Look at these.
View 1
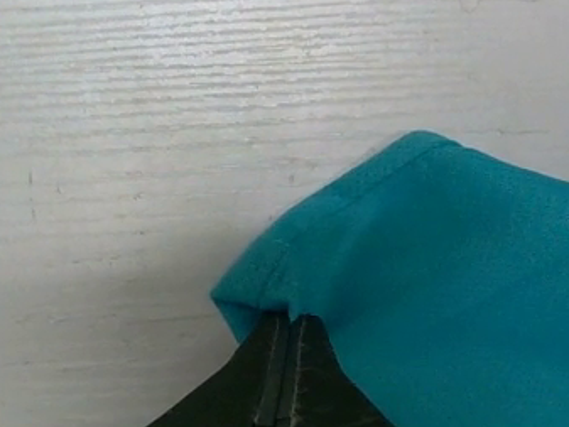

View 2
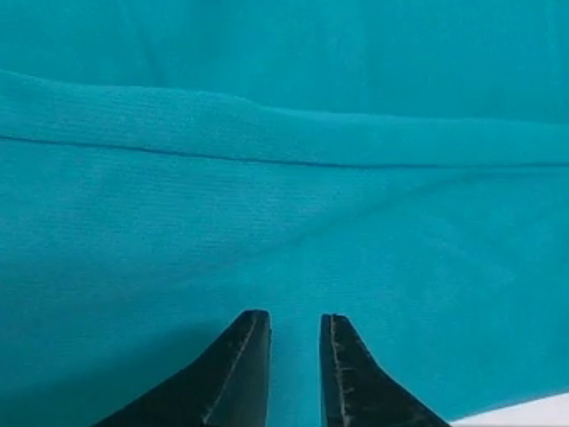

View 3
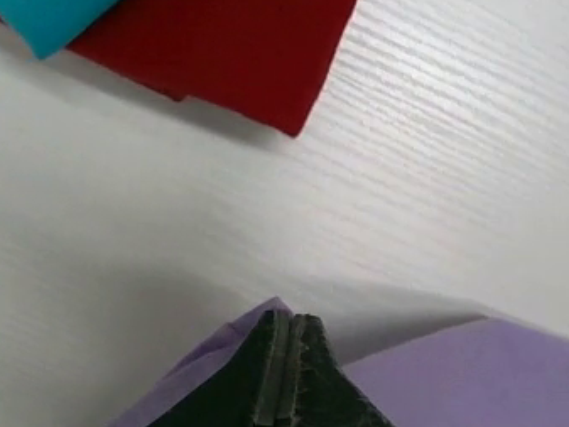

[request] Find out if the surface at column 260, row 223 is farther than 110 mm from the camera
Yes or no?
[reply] yes
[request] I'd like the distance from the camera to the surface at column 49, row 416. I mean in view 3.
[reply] That's 211 mm.
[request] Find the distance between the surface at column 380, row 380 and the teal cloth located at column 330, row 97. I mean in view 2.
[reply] My estimate is 95 mm.
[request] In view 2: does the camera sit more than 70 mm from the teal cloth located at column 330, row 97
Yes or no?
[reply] yes
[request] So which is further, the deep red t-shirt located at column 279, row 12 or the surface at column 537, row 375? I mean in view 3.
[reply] The surface at column 537, row 375 sits farther back.
